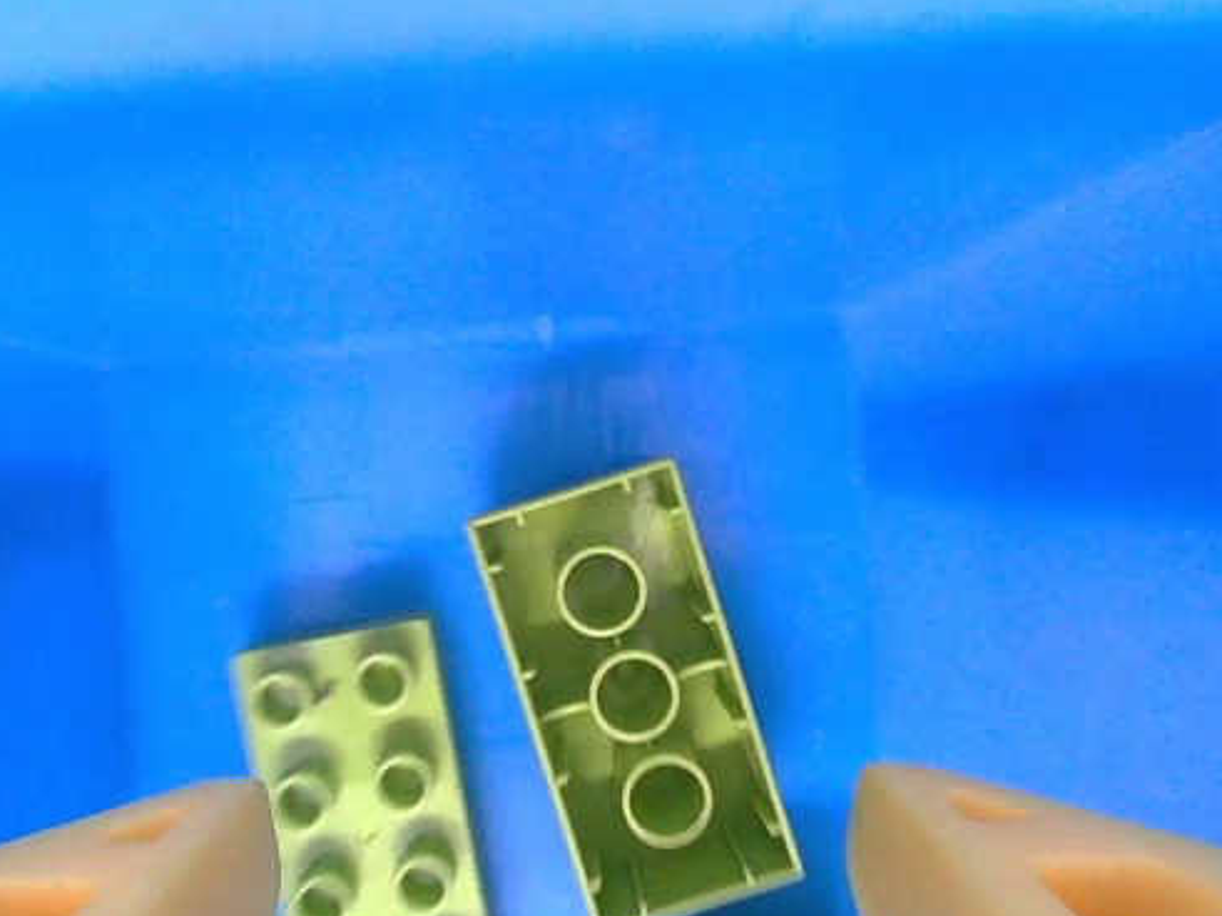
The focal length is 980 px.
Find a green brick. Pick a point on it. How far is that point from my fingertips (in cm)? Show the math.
Where the fingertips would meet: at (561, 819), depth ≈ 9.3 cm
Green brick: at (601, 586), depth ≈ 14.6 cm
Ahead = object depth − fingertip depth = 14.6 − 9.3 = 5.3 cm
Right of the fingertips ≈ 0.6 cm
Down from the fingertips ≈ -1.5 cm
Straight-line distance = √(ahead² + right² + down²) = √(5.3² + 0.6² + (-1.5)²) = 5.5 cm
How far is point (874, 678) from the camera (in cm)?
16.2
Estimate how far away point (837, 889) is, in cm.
16.1
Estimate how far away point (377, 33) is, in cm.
6.4
